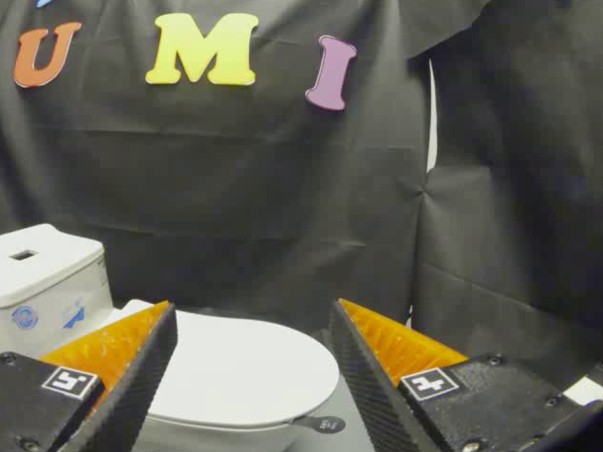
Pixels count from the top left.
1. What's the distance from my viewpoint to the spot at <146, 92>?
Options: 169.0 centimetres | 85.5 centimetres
85.5 centimetres
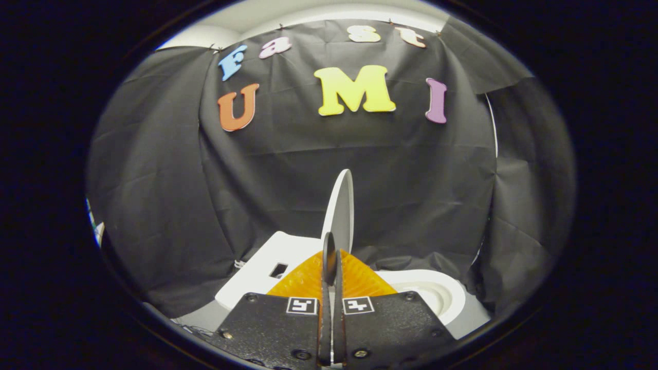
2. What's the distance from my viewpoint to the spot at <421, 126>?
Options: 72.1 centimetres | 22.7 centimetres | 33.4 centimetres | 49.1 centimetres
72.1 centimetres
